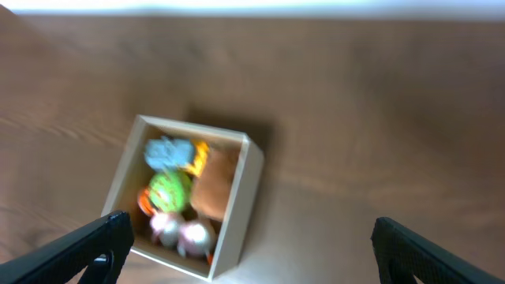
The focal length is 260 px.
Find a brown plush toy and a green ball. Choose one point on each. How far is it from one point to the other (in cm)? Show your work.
Brown plush toy: pixel (213, 184), depth ≈ 35.9 cm
Green ball: pixel (170, 181), depth ≈ 39.1 cm
Difference across the image ≈ 7.0 cm
Depth difference = 39.1 - 35.9 = 3.2 cm
Total distance = √(difference across the image² + depth difference²) = √(7.0² + 3.2²) = 7.7 cm
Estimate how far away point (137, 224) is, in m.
0.435
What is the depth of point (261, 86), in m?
0.490
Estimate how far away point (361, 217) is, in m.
0.378
